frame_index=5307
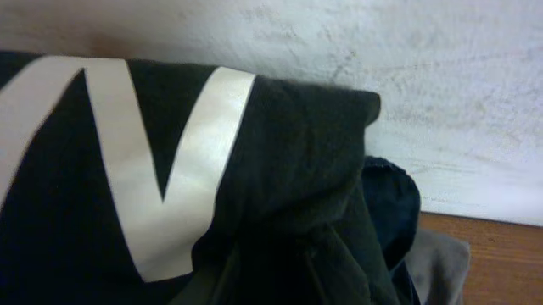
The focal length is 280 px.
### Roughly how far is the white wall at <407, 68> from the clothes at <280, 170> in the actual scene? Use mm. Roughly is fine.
69 millimeters

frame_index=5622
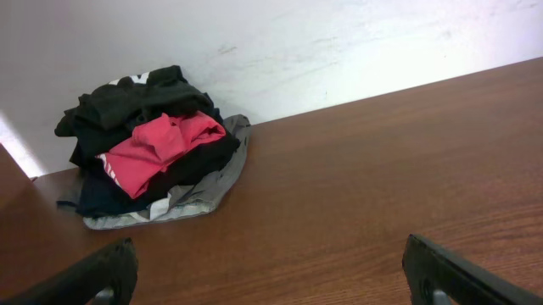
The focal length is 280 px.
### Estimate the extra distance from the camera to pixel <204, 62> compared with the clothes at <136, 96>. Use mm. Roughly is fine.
175 millimeters

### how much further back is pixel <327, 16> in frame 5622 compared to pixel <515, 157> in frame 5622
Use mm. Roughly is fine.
181 millimeters

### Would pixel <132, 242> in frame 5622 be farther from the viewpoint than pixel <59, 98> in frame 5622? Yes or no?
No

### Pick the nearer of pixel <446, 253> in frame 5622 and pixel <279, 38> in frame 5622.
Pixel <446, 253> in frame 5622

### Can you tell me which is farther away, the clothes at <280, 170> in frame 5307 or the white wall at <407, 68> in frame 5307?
The white wall

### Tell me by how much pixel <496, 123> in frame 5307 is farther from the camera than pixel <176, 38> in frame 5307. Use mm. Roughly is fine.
21 millimeters

